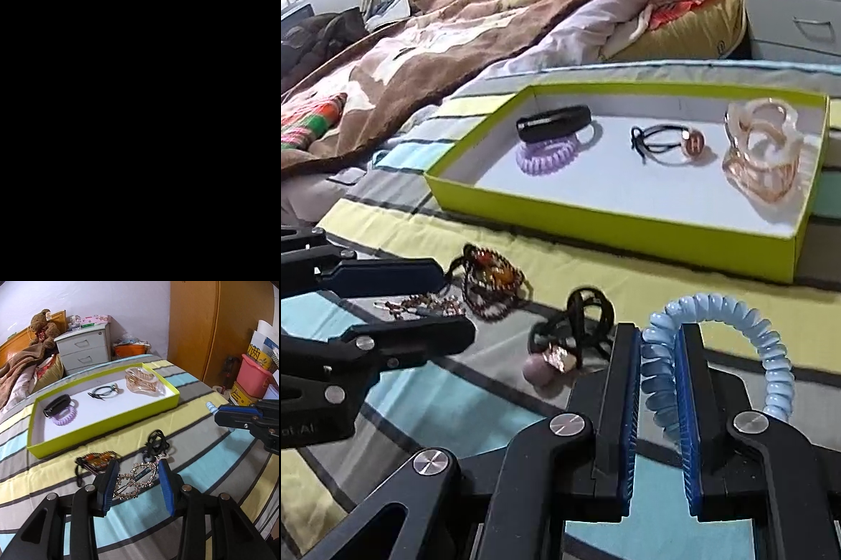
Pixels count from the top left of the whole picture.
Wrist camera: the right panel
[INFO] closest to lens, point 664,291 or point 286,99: point 664,291
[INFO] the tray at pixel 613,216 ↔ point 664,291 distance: 4.8 cm
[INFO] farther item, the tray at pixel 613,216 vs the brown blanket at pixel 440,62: the brown blanket
